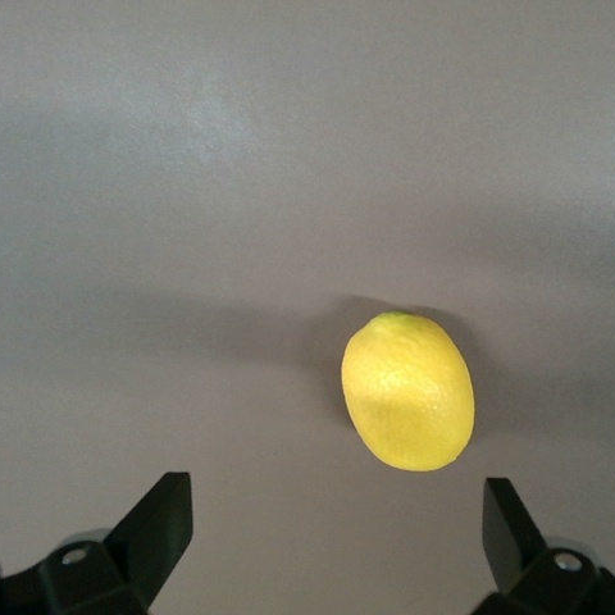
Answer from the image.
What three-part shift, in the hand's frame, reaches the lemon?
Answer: 0.03 m to the right, 0.02 m up, 0.06 m forward
